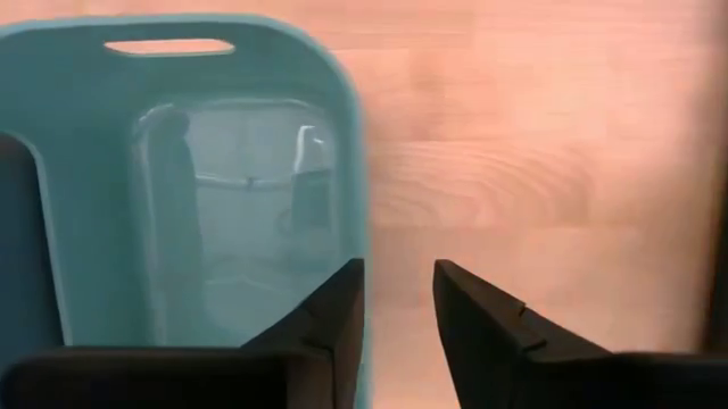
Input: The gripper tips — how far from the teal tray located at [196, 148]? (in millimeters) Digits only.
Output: 150
